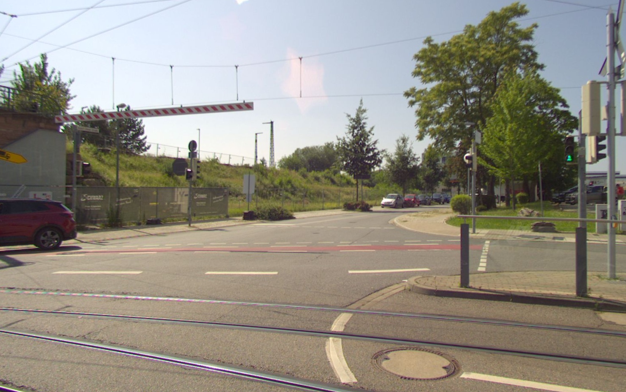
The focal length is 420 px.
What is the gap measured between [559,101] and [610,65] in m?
41.5

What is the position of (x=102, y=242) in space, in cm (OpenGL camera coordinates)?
(-797, -169, -1616)

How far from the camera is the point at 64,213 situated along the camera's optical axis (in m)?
13.5

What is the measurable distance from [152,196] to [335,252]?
1497 cm

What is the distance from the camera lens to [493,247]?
11979 millimetres

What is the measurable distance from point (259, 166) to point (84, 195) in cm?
4749

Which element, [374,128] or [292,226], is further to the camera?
[374,128]

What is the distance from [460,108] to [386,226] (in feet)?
47.3

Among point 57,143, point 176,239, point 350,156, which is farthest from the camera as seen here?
point 350,156

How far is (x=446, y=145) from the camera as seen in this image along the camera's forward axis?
30686 mm

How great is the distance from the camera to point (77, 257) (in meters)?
10.9

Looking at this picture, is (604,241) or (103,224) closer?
(604,241)

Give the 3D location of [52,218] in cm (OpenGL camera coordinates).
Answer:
(-808, -68, -1318)

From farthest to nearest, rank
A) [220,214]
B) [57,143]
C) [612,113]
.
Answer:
1. [220,214]
2. [57,143]
3. [612,113]

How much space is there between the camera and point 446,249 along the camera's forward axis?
37.7 feet

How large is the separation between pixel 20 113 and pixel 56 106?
6.95ft

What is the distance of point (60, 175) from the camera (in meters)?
22.7

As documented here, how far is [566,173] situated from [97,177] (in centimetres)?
6051

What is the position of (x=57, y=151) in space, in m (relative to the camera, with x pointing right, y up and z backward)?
(-13.59, 2.31, -22.47)

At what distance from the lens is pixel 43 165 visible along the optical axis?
21.8m

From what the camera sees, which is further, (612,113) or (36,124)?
(36,124)

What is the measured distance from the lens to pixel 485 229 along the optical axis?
16265mm

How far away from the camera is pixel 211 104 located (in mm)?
13694
